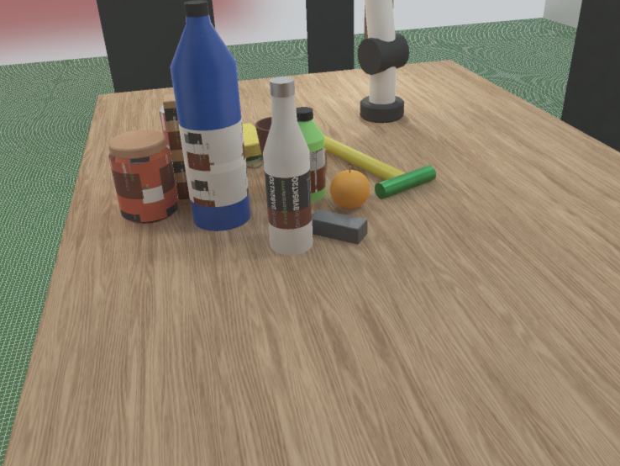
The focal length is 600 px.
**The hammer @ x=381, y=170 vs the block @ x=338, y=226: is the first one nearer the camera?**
No

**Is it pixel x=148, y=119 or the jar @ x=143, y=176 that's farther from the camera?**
The more distant is pixel x=148, y=119.

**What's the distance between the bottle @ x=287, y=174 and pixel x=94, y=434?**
approx 0.370 m

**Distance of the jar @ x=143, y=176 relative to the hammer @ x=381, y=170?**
Estimated: 0.385 m.

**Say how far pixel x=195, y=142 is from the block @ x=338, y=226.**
roughly 0.228 m

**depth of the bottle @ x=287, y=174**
About 0.753 m from the camera.

